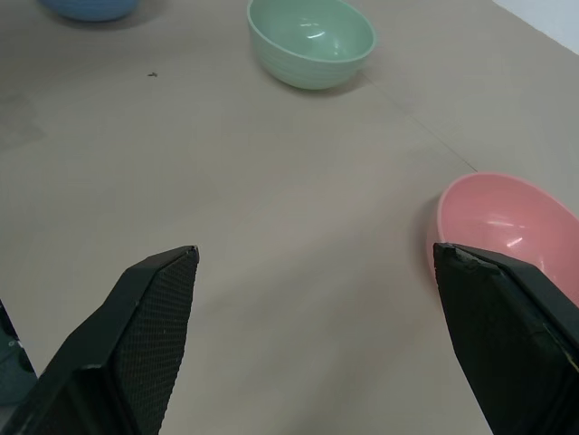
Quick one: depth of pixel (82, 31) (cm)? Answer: approximately 35.9 centimeters
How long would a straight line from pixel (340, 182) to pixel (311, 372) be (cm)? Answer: approximately 16.7 centimeters
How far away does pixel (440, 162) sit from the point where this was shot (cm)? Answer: approximately 37.3 centimeters
